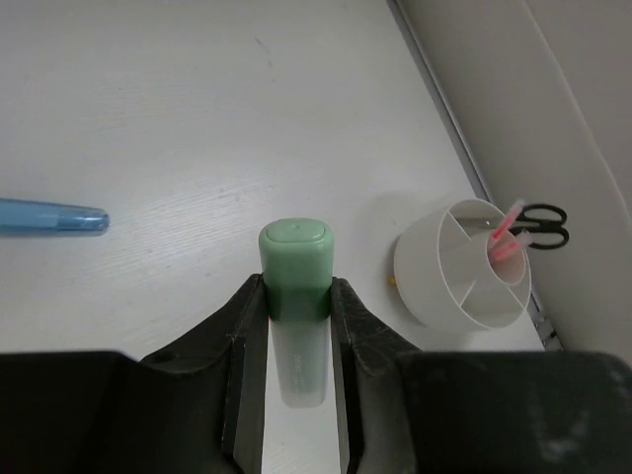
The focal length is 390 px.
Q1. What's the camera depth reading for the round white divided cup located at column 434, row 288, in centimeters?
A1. 39

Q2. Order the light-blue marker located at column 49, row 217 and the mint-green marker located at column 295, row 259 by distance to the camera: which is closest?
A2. mint-green marker

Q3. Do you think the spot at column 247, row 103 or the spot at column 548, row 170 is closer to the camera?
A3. spot at column 247, row 103

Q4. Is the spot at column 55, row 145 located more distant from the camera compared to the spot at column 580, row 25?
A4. Nope

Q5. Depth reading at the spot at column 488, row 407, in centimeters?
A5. 3

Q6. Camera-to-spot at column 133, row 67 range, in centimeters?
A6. 39

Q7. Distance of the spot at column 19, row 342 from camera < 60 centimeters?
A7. Yep

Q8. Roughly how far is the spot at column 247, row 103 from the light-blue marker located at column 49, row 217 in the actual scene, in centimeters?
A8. 23

